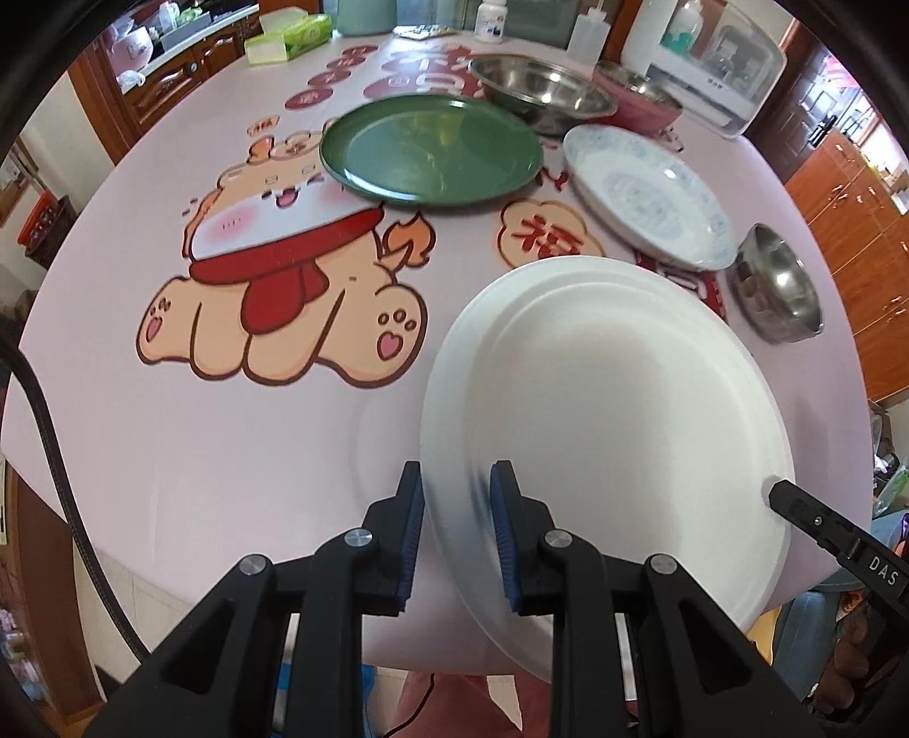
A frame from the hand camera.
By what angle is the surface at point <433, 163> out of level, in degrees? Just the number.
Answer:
1
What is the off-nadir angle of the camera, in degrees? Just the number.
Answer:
21
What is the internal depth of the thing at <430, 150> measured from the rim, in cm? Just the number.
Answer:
1.3
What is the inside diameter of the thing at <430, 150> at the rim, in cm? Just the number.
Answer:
15.9
